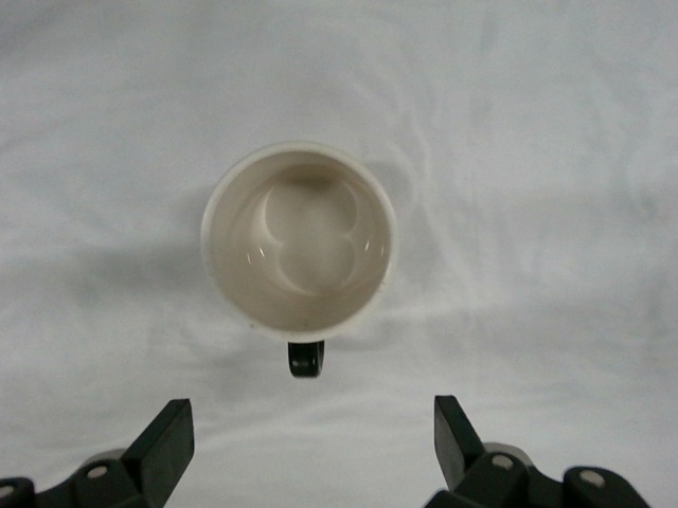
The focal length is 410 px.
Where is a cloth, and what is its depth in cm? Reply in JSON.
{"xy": [514, 124], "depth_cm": 26.5}
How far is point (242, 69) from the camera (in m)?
0.268
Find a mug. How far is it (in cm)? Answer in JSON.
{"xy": [298, 232], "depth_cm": 27.9}
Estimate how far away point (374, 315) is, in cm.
28.8
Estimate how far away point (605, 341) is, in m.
0.278
